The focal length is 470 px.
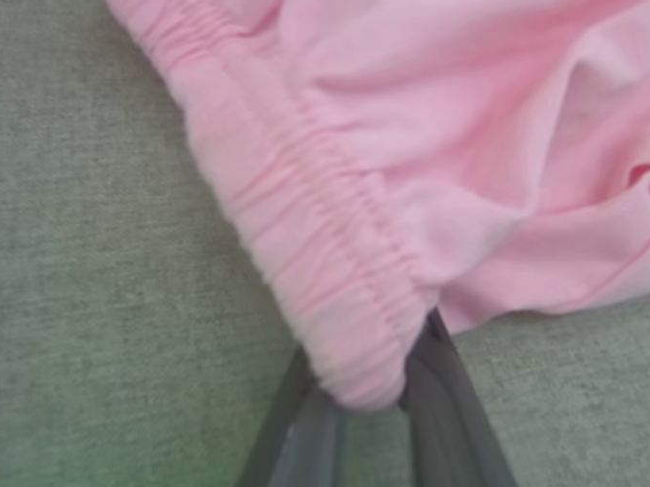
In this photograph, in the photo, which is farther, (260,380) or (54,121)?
(54,121)

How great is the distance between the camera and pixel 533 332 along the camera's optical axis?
99mm

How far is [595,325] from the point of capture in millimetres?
101

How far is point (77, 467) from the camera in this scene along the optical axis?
0.081 m

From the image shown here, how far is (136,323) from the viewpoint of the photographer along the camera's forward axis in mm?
92

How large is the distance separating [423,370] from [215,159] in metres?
0.053

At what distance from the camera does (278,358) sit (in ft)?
0.301

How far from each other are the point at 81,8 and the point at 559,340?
15.0 cm

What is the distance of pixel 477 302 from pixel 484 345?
10 millimetres

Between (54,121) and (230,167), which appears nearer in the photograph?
(230,167)

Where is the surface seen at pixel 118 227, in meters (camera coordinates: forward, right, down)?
(0.101, -0.043, -0.003)

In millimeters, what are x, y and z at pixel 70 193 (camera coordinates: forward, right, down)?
(104, -55, -11)

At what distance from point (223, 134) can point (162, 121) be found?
0.032 metres

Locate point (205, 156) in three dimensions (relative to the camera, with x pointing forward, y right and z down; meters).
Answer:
(0.090, -0.023, -0.017)

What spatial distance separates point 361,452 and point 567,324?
0.053 meters

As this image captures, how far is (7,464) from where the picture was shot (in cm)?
8.0

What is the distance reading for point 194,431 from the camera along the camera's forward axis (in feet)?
0.278

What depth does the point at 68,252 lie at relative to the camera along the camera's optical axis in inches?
3.84

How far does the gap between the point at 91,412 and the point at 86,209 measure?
0.138 ft

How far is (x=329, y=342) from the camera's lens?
0.246 ft
